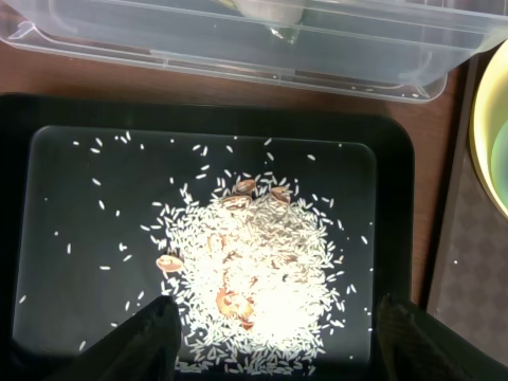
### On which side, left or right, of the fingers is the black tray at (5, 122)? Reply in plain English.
From what I can see, left.

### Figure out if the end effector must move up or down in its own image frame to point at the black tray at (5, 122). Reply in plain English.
Up, in the image.

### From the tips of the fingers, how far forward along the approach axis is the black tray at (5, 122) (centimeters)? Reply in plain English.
The black tray at (5, 122): 14.2 centimetres.

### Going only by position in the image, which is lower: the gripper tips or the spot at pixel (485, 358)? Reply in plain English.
In the image, the spot at pixel (485, 358) appears lower than the gripper tips.

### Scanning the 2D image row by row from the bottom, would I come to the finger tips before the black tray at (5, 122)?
Yes.

